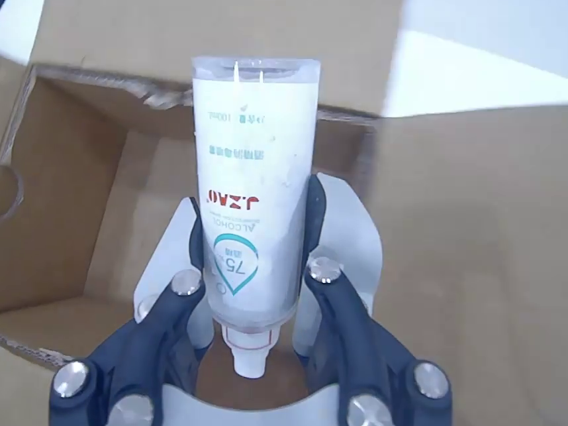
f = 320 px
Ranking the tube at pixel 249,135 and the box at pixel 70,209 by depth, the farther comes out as the box.
